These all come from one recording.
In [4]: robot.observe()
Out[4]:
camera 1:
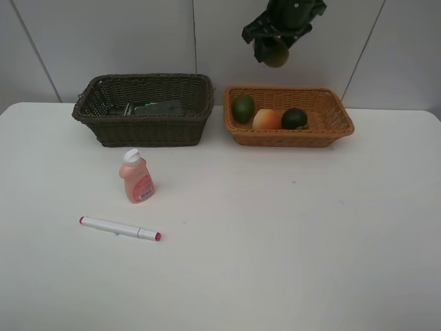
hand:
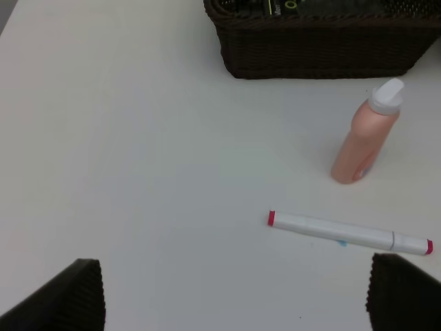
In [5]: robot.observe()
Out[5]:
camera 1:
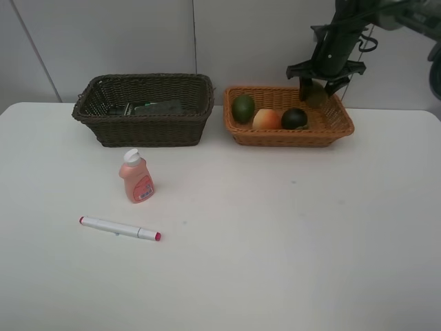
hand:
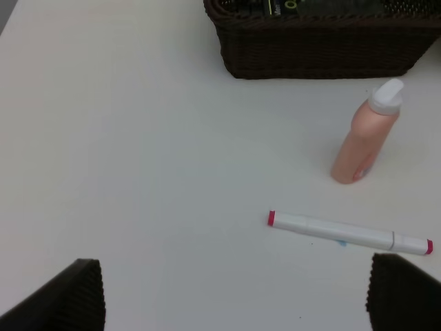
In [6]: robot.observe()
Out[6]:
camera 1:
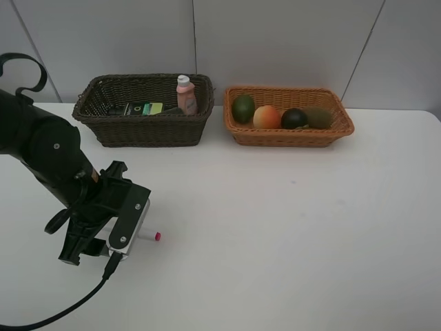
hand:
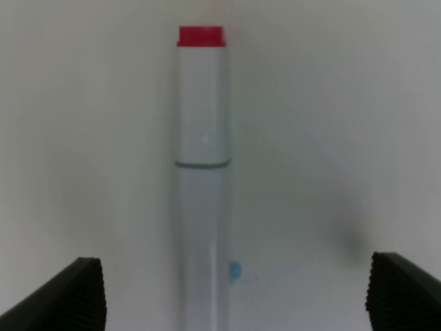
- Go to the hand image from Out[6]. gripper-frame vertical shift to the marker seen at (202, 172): 1.0 in up
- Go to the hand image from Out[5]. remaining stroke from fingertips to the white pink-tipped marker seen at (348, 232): 9.8 in
